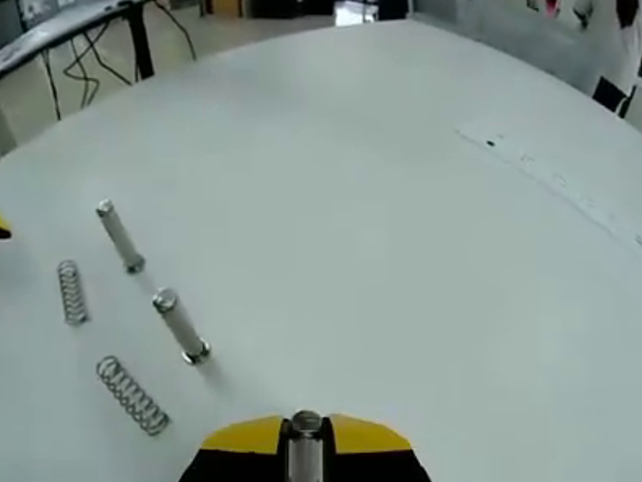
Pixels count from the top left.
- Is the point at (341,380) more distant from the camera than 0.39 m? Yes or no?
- no
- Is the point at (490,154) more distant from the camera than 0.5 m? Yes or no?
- no
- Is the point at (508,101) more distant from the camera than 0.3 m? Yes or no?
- yes
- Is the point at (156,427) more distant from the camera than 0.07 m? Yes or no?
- yes
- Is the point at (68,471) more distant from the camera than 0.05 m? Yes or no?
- yes
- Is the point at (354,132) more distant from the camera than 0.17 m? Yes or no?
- yes
